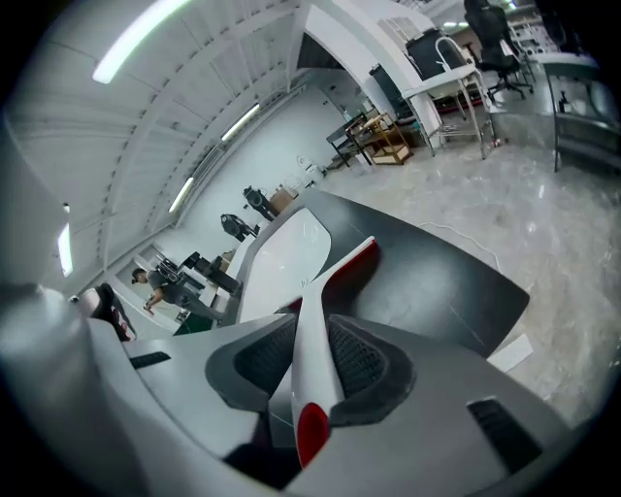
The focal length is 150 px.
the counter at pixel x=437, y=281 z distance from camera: 10.3 centimetres.
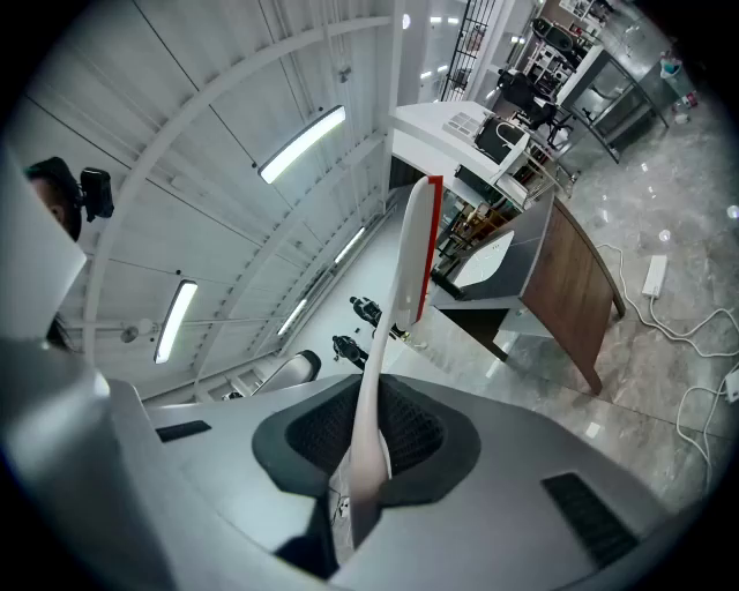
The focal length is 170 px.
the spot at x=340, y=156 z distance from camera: 239.5 centimetres.
